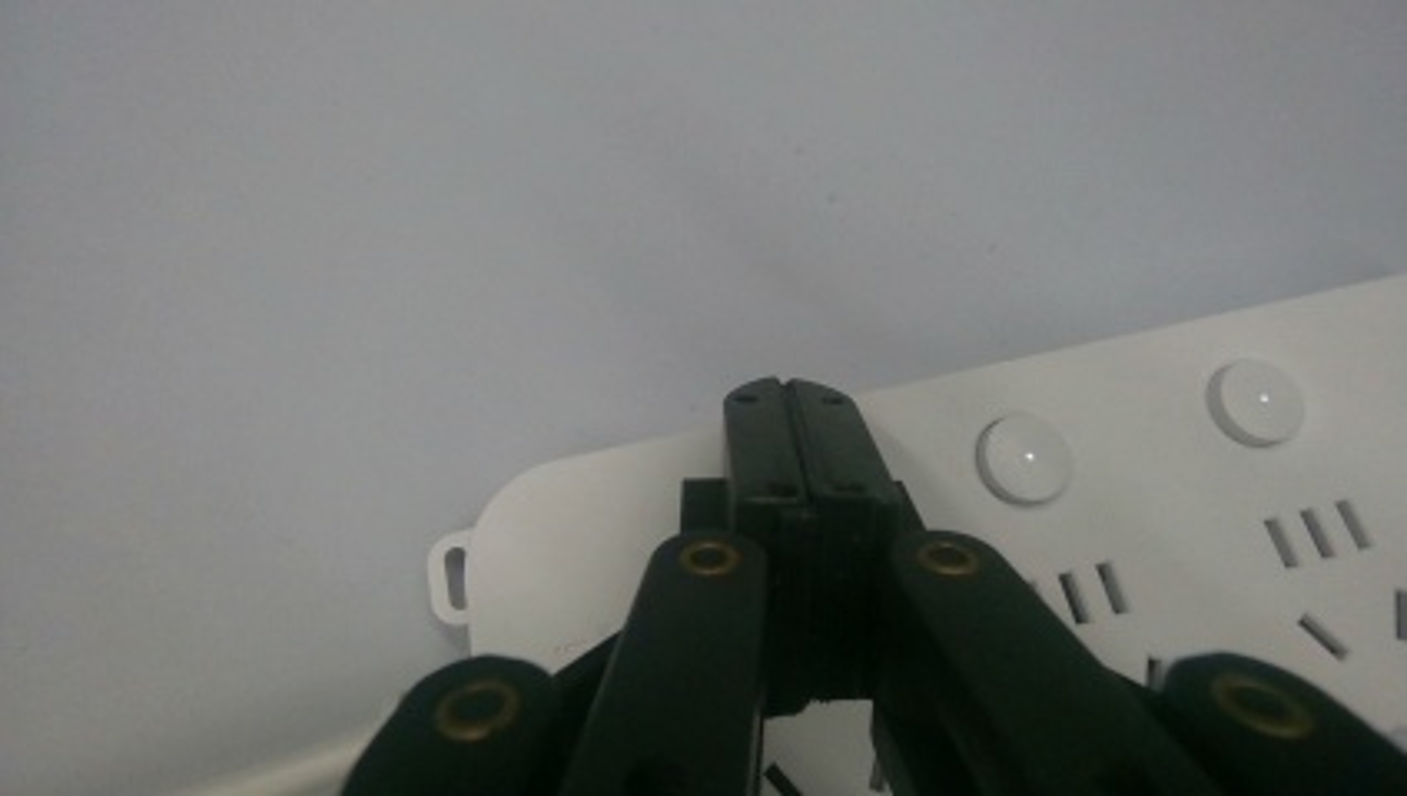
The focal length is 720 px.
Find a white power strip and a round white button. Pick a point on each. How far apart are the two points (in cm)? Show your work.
White power strip: at (1179, 485), depth ~ 11.4 cm
Round white button: at (1023, 456), depth ~ 11.4 cm
Difference across the image ~ 2.6 cm
Depth difference = 11.4 - 11.4 = 0.0 cm
Straight-line distance = sqrt(difference across the image**2 + depth difference**2) = sqrt(2.6**2 + 0.0**2) = 2.6 cm
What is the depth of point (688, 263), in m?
0.159
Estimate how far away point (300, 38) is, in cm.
17.3
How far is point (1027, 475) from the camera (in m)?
0.113
